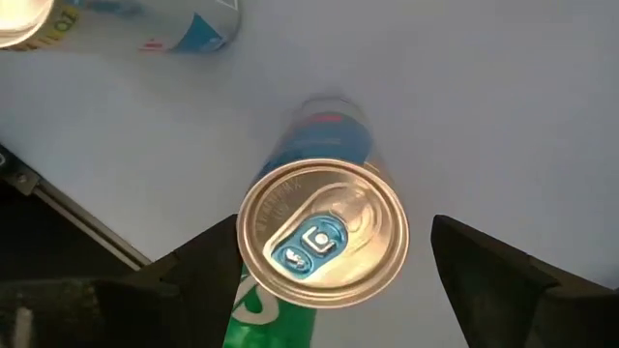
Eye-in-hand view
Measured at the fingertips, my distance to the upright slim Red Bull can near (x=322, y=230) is 2.2 cm.
